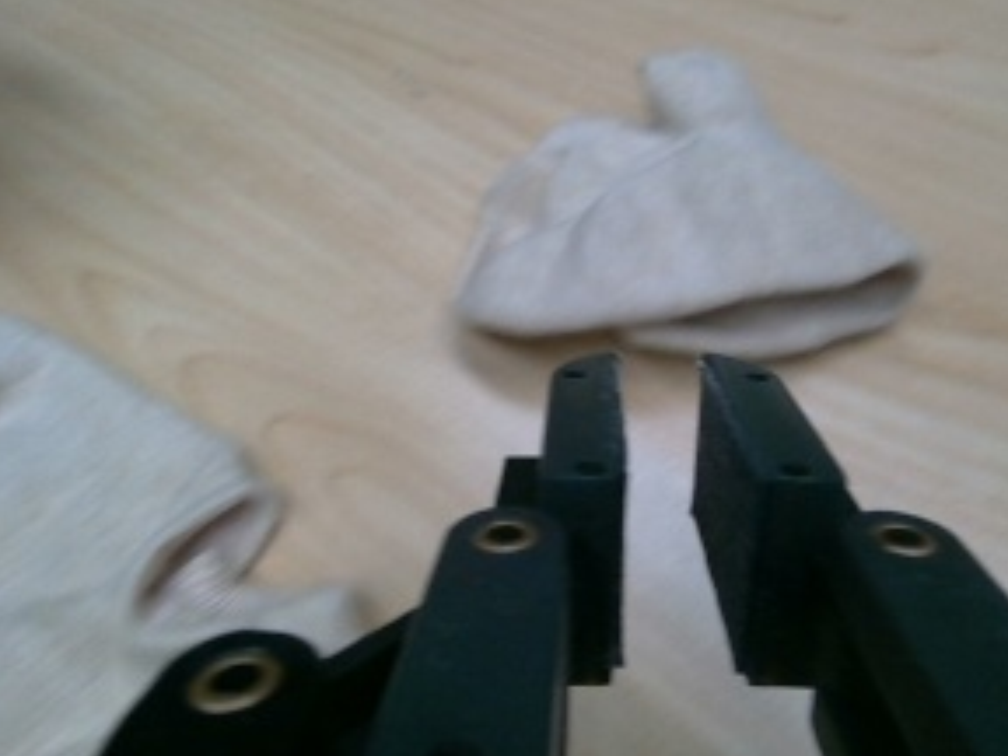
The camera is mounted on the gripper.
width across the bunched sock at [684, 218] (centimetres): 9.7
the flat sock at [12, 530] range from camera (centimetres): 15.2
measured depth of the bunched sock at [684, 218] (centimetres): 16.7
